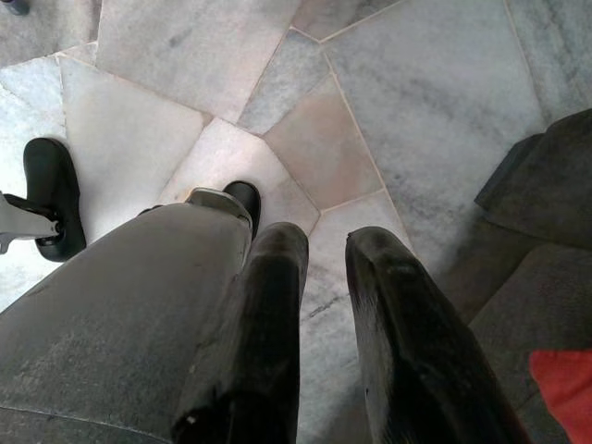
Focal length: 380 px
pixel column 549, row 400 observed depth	25.6 centimeters
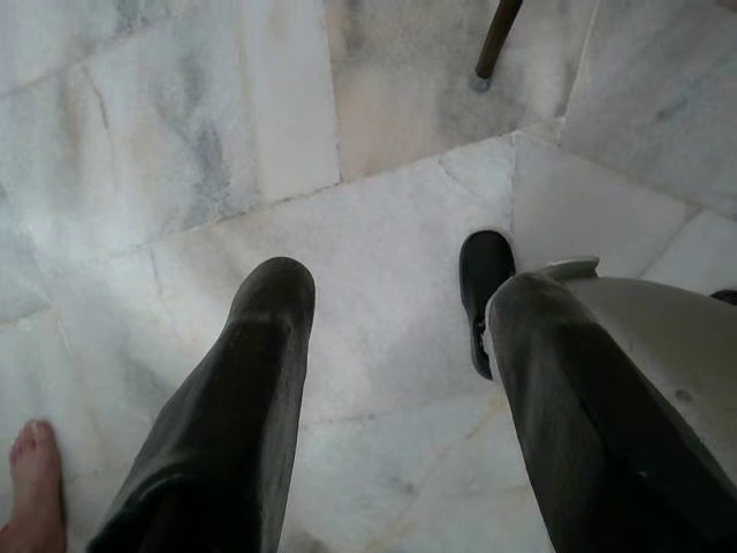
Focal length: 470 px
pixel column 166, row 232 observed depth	68.2 centimeters
